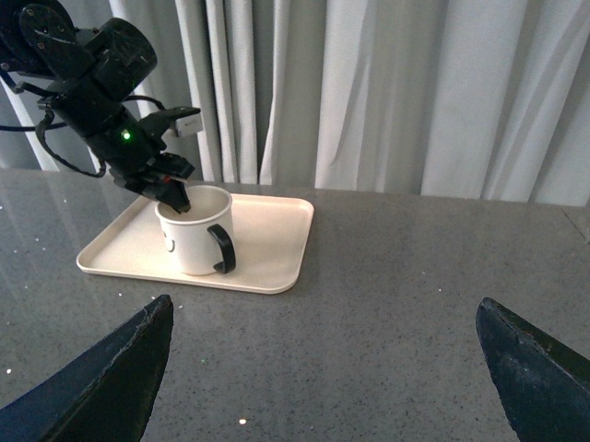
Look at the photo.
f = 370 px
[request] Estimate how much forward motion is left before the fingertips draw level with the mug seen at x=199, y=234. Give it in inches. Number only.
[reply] 11.4
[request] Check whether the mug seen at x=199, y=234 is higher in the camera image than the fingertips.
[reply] yes
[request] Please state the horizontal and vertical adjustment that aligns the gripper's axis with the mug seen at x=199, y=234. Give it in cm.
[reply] left by 12.0 and down by 15.4
